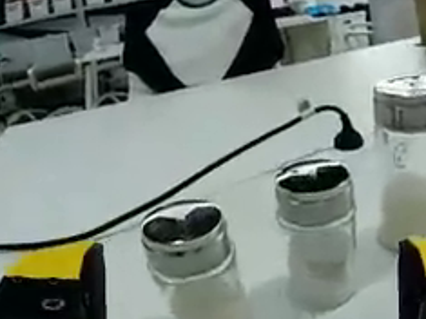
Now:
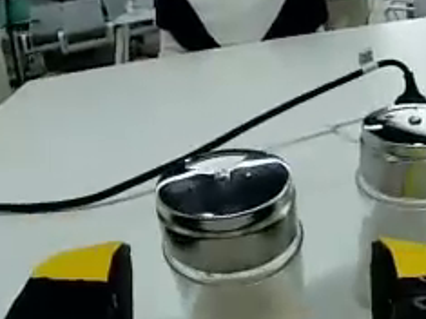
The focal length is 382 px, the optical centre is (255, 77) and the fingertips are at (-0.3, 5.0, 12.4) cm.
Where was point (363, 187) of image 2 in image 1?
[282, 222]
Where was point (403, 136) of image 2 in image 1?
[302, 186]
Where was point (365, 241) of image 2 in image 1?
[292, 258]
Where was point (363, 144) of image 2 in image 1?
[278, 191]
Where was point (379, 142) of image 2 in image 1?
[286, 191]
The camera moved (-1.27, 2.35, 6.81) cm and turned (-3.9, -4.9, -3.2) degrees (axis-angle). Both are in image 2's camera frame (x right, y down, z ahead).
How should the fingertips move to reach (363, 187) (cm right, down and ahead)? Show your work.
Match in image 1: (282, 222)
Lens distortion: too large to triangulate
Depth by eye ~ 13.9 cm
Right of the camera ~ 4.2 cm
Down from the camera ~ 4.3 cm
Offset = (right, down, depth) - fingertips = (4.2, 4.3, 13.9) - (-0.3, 5.0, 12.4) = (4.5, -0.7, 1.5) cm
Would the fingertips close on that exact spot? maybe
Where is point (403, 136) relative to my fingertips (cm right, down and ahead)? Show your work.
Match in image 1: (302, 186)
Lens distortion: too large to triangulate
Depth by eye ~ 13.0 cm
Right of the camera ~ 5.4 cm
Down from the camera ~ 2.2 cm
Offset = (right, down, depth) - fingertips = (5.4, 2.2, 13.0) - (-0.3, 5.0, 12.4) = (5.7, -2.8, 0.6) cm
Would the fingertips close on that exact spot? no
